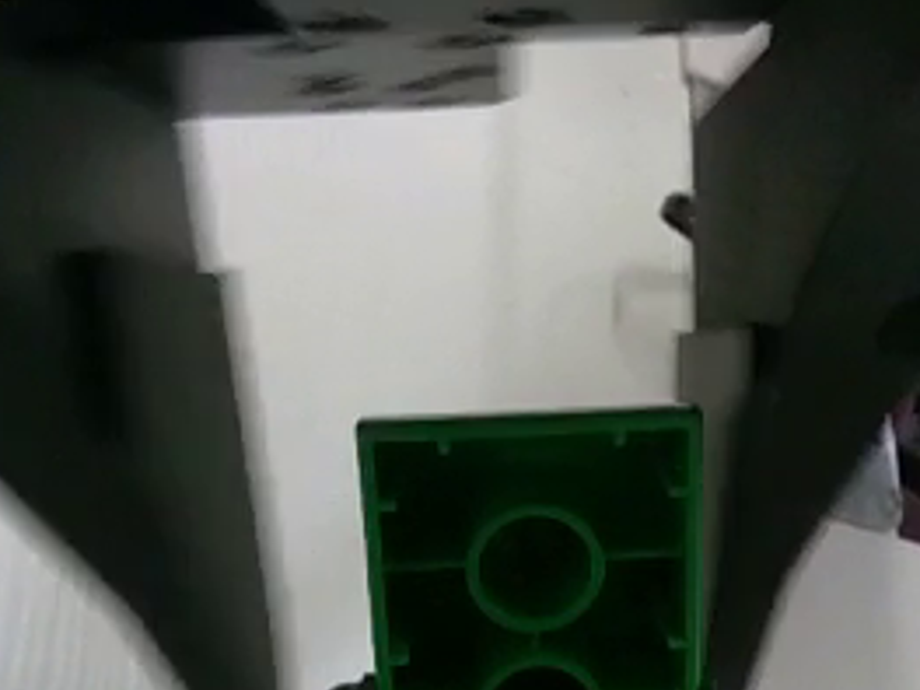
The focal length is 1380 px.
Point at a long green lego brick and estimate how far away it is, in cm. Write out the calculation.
Location: (533, 544)
Edge pixels: (376, 642), (698, 628)
Span in pixels = √((698 − 376)² + (642 − 628)²) = 322 px
Actual span ≈ 3.2 cm
Depth = focal length × actual span ÷ span in pixels = 1380 × 3.2 ÷ 322 = 13.7 cm
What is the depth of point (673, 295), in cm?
54.0
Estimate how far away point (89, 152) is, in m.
0.123
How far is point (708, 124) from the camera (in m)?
0.147
